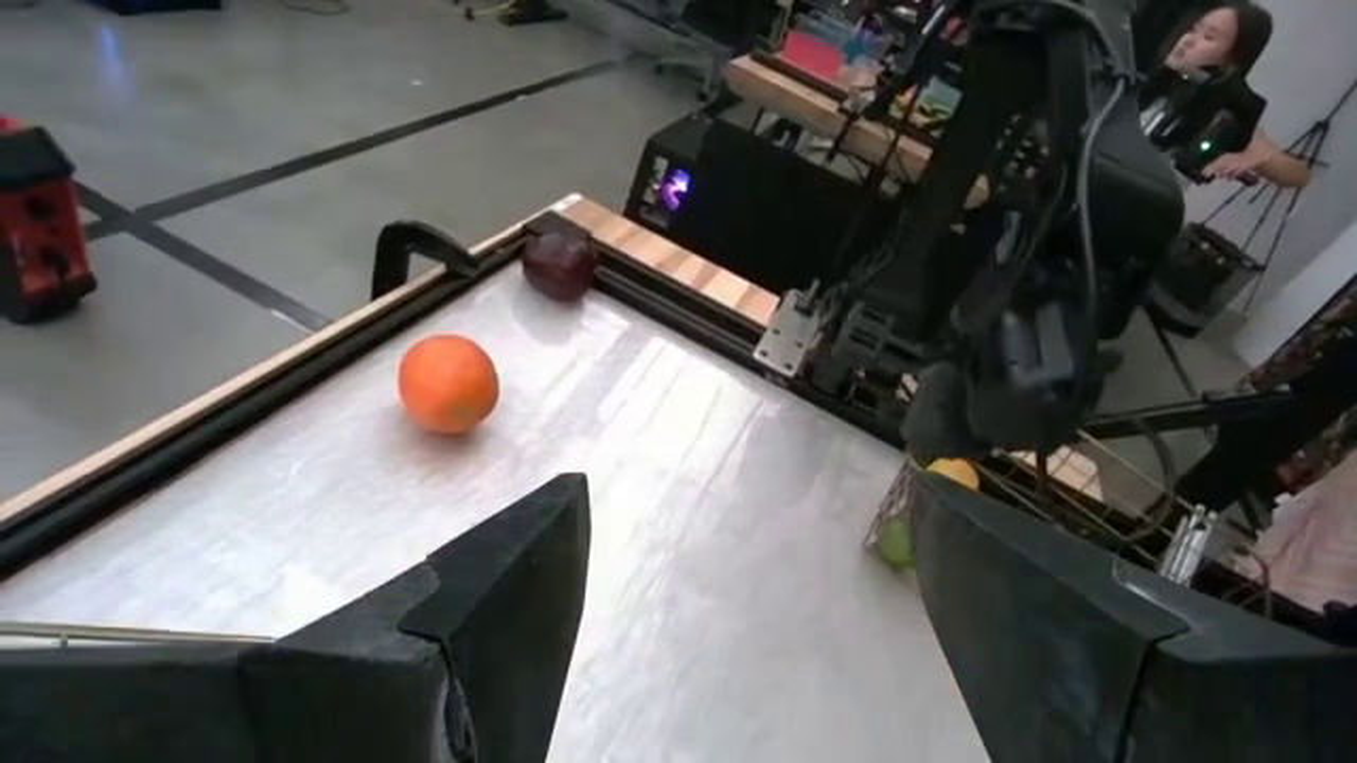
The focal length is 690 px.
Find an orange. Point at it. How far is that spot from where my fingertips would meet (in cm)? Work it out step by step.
Where the fingertips would meet: at (749, 508), depth ≈ 11.0 cm
Orange: at (450, 380), depth ≈ 49.8 cm
Ahead = object depth − fingertip depth = 49.8 − 11.0 = 38.8 cm
Right of the fingertips ≈ -18.1 cm
Down from the fingertips ≈ -2.5 cm
Distance = √(ahead² + right² + down²) = √(38.8² + (-18.1)² + (-2.5)²) = 42.9 cm
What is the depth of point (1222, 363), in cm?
371.6
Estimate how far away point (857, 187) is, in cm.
179.7
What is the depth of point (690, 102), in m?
4.30
